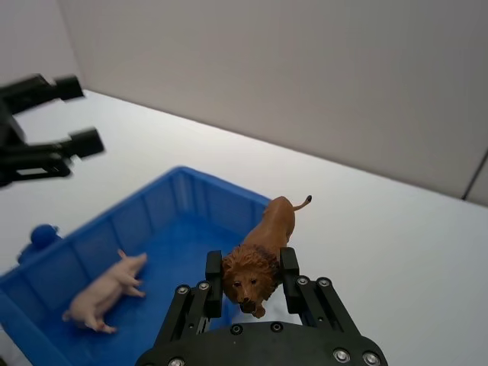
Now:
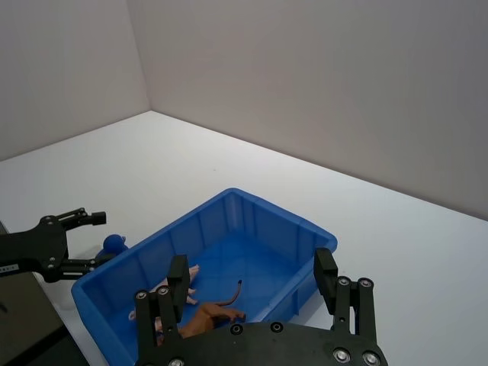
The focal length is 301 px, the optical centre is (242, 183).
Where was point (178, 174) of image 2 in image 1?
[120, 156]
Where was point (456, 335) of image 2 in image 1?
[406, 296]
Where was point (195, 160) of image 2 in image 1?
[138, 141]
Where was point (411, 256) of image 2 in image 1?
[362, 227]
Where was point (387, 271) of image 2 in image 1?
[341, 243]
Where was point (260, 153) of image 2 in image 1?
[208, 133]
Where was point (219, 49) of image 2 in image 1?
[159, 20]
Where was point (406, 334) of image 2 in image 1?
[362, 301]
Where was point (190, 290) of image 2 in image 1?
[135, 281]
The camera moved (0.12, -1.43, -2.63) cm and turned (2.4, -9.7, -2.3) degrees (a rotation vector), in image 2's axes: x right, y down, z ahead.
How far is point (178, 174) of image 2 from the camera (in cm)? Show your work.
Match in image 1: (120, 156)
Lens distortion: small
With the camera's turn undone = (120, 156) rotated by (-2.4, 9.7, 2.3) degrees = (177, 166)
Parallax in y = 166 - 174 = -8 px, too small to triangulate
Depth by eye ~ 63.0 cm
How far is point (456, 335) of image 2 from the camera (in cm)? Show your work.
Match in image 1: (406, 296)
Lens distortion: small
With the camera's turn undone = (406, 296) rotated by (-2.4, 9.7, 2.3) degrees = (478, 334)
Parallax in x = 478 - 456 = 22 px
Pixels from centre = 478 - 242 = 236 px
Depth = (focal length * move right - pixels from centre * move ahead) / parallax = (301 * 0.12 - 236 * (-2.63)) / 22 = (36.12 - (-620.68)) / 22 = 656.8 / 22 = 29.9 cm
